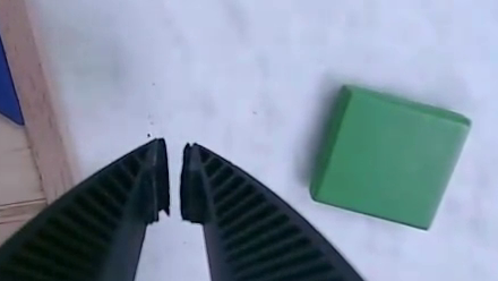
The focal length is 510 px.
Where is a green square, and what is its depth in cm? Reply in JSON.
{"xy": [393, 155], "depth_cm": 14.6}
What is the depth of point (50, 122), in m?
0.15
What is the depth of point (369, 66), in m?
0.15
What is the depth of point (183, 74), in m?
0.15
